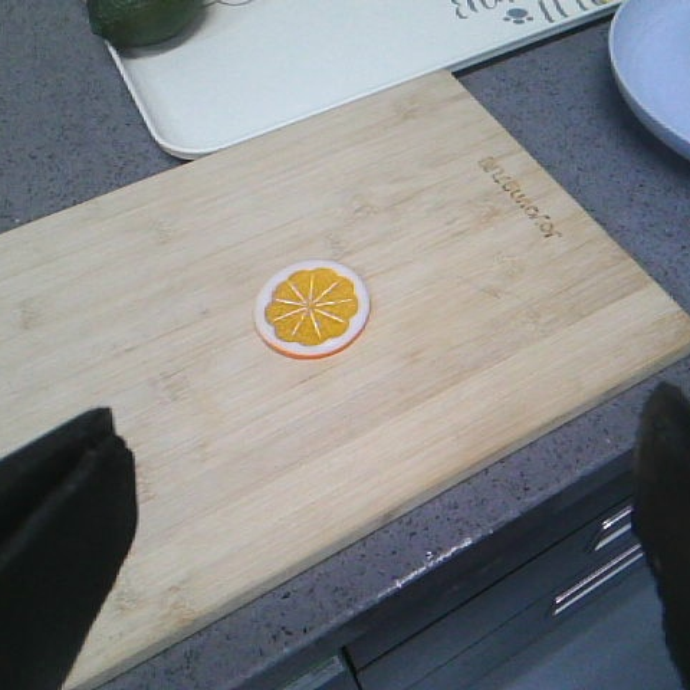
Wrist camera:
<question>Turning the picture 90 degrees anticlockwise into portrait, which half would hold the plate @ (x=667, y=43), the top or bottom?</question>
<answer>Top</answer>
<question>If you ran np.fliplr on the photo, which side would the plate @ (x=667, y=43) appear on, right or left?</question>
<answer>Left</answer>
